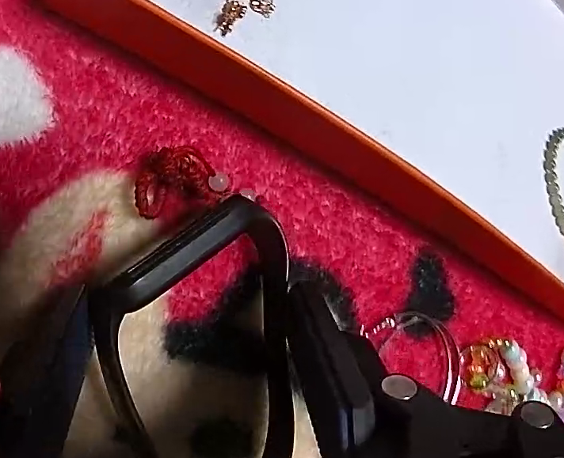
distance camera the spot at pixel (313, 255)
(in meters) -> 0.153 meters
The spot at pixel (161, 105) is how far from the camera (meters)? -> 0.136 meters
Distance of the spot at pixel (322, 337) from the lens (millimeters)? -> 99 millimeters
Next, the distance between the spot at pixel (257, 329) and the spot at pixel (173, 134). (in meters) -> 0.063 meters
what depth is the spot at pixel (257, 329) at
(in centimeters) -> 14.3 centimeters
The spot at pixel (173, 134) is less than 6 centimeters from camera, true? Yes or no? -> No
